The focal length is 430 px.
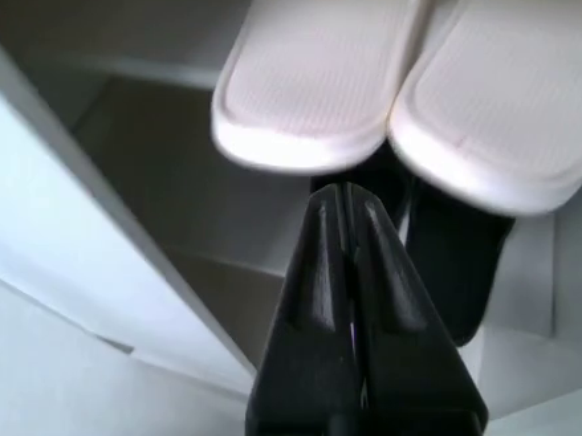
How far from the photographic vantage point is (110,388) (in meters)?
0.731

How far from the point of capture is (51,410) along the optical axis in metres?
0.741

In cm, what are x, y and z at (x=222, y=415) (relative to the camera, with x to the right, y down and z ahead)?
(-10.8, 31.0, 68.1)

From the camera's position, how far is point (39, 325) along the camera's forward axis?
2.724 feet

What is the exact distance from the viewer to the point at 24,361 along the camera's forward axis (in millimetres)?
796

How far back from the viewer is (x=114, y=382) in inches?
28.99

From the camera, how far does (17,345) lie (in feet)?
2.677

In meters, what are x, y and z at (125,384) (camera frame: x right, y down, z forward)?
(-0.273, 0.276, 0.724)

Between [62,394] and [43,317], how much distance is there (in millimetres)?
159

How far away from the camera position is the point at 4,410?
755mm

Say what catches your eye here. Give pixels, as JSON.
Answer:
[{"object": "white slippers", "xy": [314, 98]}]

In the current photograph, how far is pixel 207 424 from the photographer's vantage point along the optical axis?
67.0cm
